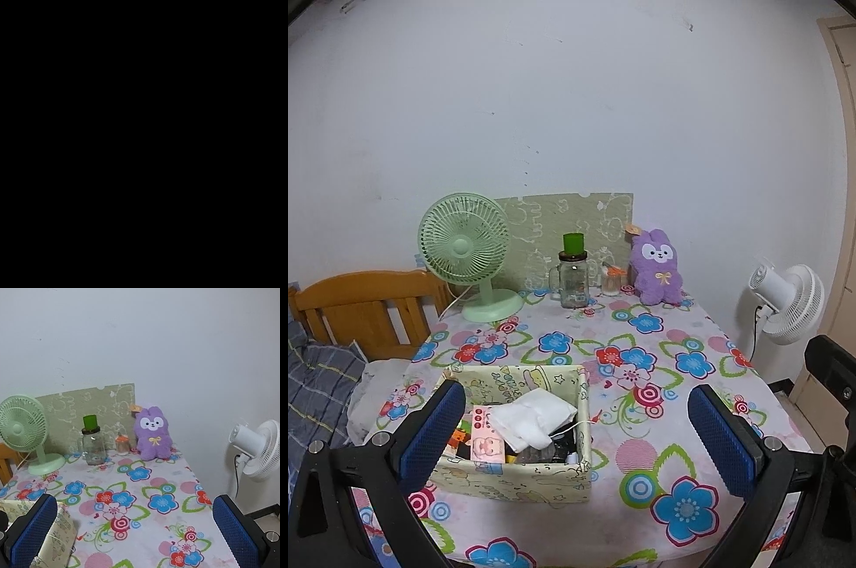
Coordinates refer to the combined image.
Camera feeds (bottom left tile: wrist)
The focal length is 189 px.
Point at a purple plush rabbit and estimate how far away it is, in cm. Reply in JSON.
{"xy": [154, 437], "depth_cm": 71.1}
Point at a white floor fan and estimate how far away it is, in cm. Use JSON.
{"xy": [261, 448], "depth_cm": 67.3}
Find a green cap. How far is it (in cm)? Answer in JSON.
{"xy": [90, 423], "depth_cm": 68.1}
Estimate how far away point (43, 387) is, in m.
0.741
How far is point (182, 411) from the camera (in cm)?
81.5
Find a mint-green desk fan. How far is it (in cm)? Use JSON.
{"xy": [23, 431], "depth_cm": 57.0}
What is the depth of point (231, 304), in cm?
62.8
